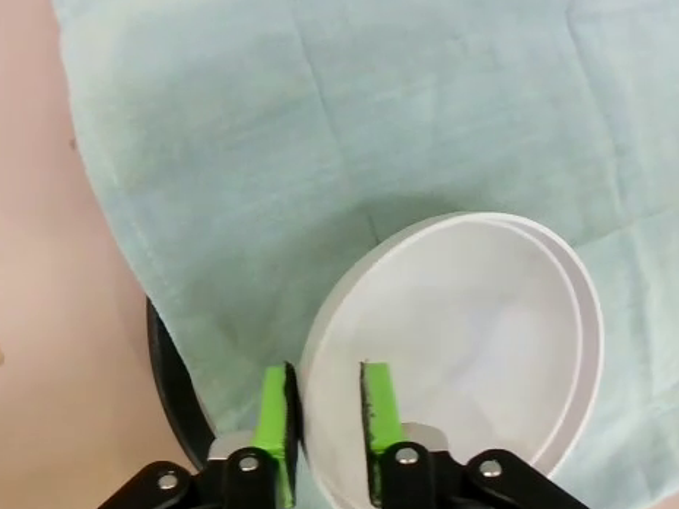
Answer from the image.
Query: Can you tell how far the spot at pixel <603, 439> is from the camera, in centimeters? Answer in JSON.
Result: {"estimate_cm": 23.3}
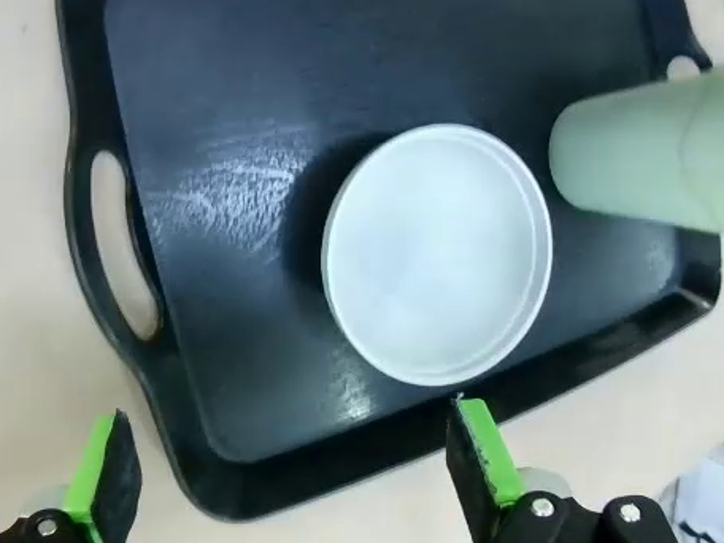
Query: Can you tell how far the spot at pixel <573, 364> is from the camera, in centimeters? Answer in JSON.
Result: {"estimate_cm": 34.2}
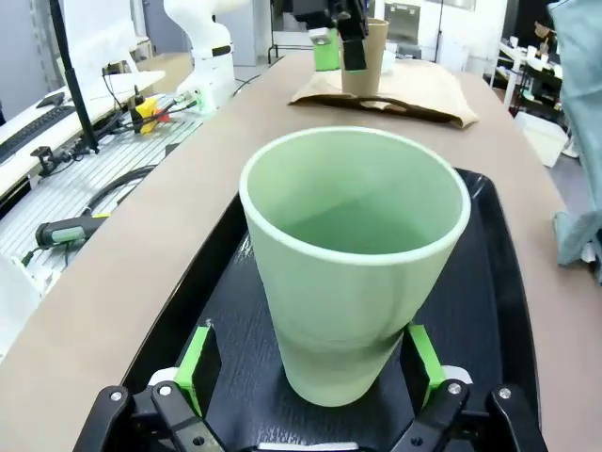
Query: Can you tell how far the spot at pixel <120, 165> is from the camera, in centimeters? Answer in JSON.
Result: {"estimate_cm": 73.2}
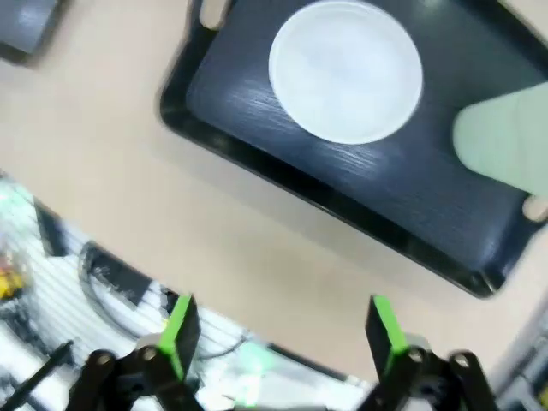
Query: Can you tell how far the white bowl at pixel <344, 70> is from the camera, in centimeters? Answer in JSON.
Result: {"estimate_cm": 21.6}
